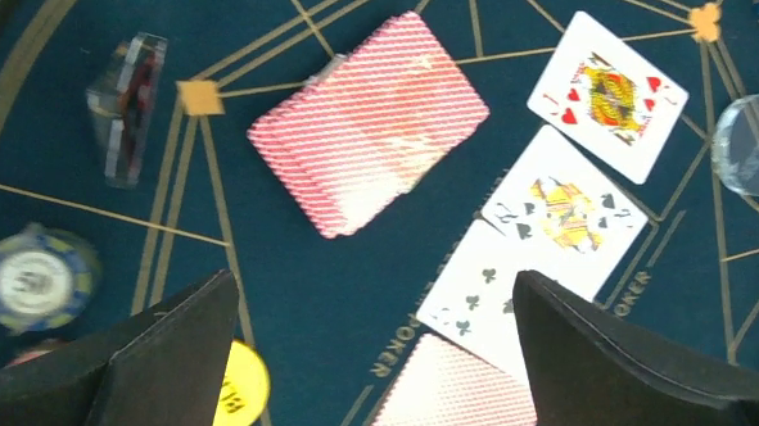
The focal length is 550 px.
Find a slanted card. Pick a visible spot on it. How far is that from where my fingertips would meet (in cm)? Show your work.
Where the fingertips would meet: pixel (378, 275), depth ~ 14.9 cm
Slanted card: pixel (605, 96), depth ~ 31.3 cm
Ahead = object depth - fingertip depth = 31.3 - 14.9 = 16.4 cm
Right of the fingertips ~ 12.6 cm
Down from the fingertips ~ -8.1 cm
Distance = sqrt(ahead**2 + right**2 + down**2) = sqrt(16.4**2 + 12.6**2 + (-8.1)**2) = 22.2 cm
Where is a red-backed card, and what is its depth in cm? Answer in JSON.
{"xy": [453, 418], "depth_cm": 30.4}
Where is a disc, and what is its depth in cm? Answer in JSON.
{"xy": [245, 385], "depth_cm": 26.8}
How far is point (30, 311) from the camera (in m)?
0.225
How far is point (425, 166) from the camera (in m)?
0.268
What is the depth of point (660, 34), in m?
0.319
